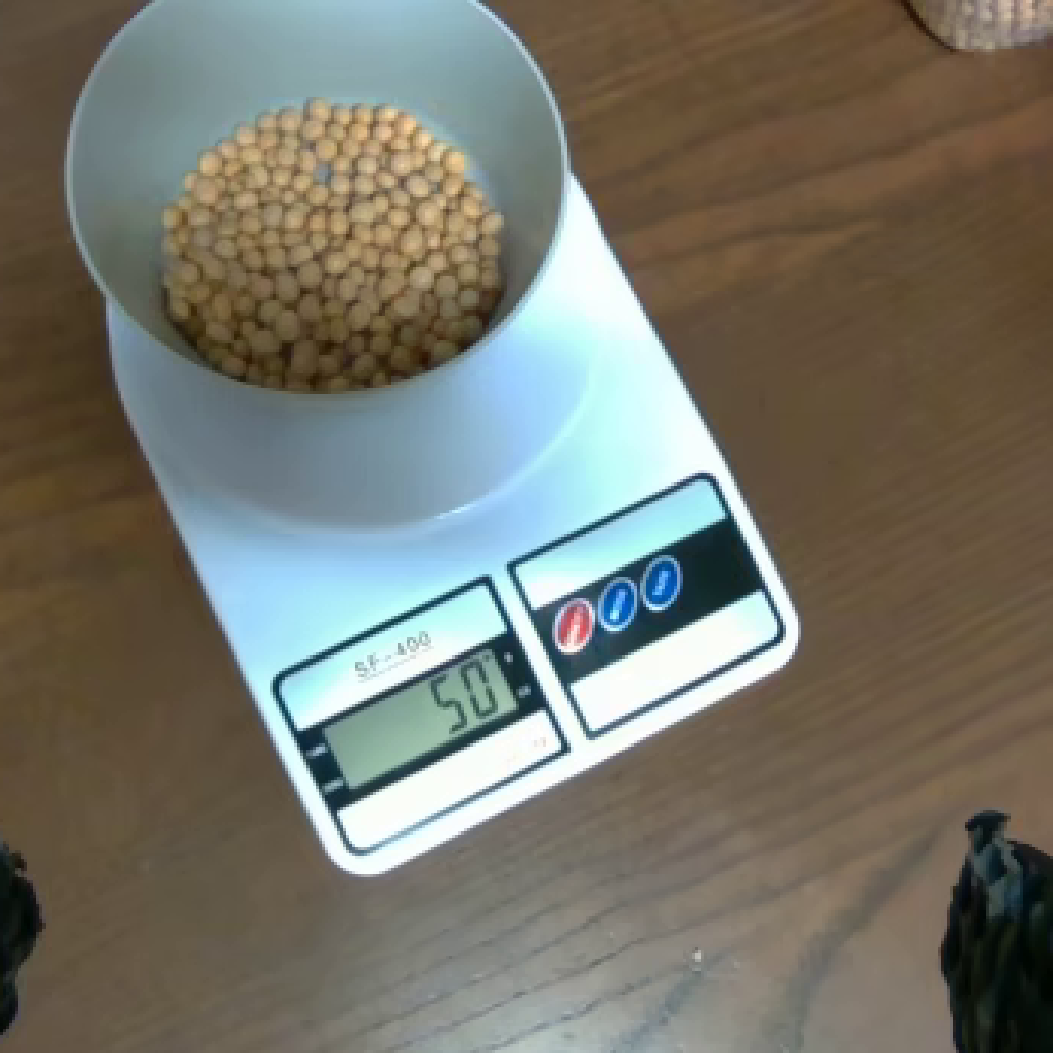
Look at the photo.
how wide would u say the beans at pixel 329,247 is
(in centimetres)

About 9 centimetres.

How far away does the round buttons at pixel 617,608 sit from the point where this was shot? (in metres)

Roughly 0.29 metres.

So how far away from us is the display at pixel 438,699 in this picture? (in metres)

Estimated at 0.28 metres.

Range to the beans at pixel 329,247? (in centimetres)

Its depth is about 27 centimetres.

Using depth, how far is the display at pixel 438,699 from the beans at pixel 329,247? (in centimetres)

About 13 centimetres.

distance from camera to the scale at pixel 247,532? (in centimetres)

Roughly 28 centimetres from the viewpoint.

